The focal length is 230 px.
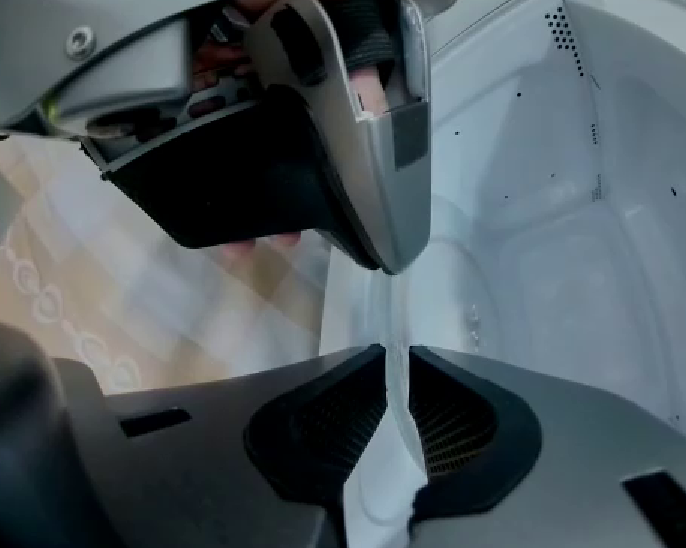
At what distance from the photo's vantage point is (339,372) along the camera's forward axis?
7.2 centimetres

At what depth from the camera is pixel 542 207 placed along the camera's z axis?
215 mm

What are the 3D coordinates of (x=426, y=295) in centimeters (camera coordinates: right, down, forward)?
(6.6, 1.9, 17.5)

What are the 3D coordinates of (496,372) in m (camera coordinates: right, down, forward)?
(0.044, 0.032, 0.057)

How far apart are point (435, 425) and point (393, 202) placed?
8.7 centimetres

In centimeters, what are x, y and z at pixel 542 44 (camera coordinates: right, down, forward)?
(11.5, -13.9, 5.9)

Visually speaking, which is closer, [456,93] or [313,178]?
[313,178]

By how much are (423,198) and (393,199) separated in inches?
0.75

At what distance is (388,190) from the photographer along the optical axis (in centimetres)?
8.6

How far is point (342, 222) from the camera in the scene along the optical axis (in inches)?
4.22

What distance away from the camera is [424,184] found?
9.3 cm

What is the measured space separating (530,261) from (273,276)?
0.323 metres

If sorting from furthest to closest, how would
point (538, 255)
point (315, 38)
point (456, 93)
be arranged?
point (538, 255) → point (456, 93) → point (315, 38)

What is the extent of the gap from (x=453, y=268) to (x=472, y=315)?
54mm

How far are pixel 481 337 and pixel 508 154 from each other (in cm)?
19.9

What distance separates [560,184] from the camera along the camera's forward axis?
17.8 centimetres

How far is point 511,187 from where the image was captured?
0.213 meters

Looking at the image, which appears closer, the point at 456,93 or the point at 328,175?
the point at 328,175

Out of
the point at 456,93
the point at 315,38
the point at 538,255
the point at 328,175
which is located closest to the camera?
the point at 315,38

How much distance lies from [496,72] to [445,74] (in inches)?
1.43

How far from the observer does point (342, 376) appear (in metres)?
0.070

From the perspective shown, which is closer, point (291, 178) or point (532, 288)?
point (291, 178)

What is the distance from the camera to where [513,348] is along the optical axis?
0.792ft
